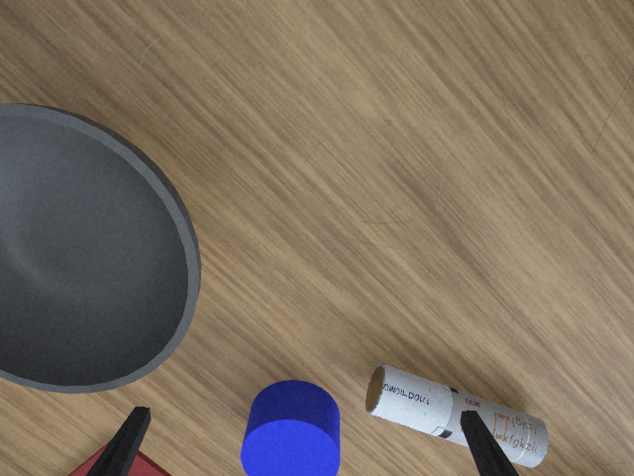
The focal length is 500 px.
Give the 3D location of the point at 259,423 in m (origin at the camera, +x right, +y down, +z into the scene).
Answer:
(-0.020, 0.066, 0.175)

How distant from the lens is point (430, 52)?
0.15m

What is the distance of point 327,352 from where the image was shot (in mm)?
187

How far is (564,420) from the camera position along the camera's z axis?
7.64 inches

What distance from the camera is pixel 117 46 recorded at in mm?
149

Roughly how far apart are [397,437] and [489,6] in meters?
0.16

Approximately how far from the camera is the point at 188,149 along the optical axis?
16.0 centimetres

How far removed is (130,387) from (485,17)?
0.18 metres

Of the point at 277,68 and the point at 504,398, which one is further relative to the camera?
the point at 504,398

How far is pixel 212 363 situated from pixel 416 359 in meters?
0.08

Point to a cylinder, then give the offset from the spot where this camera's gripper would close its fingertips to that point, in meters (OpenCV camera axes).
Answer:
[292,431], offset (-0.005, 0.009, 0.009)

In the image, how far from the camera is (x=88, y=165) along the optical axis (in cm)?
15.9

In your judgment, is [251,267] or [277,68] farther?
[251,267]

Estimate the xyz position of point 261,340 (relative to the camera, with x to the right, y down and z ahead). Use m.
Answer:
(-0.021, 0.038, 0.186)

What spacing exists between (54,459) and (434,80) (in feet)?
0.70

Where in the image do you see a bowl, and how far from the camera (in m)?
(87, 255), 0.171 m

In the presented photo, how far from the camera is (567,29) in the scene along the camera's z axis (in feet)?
0.47

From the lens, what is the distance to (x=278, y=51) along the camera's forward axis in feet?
0.48

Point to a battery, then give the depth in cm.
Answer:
[445, 413], 17.4 cm
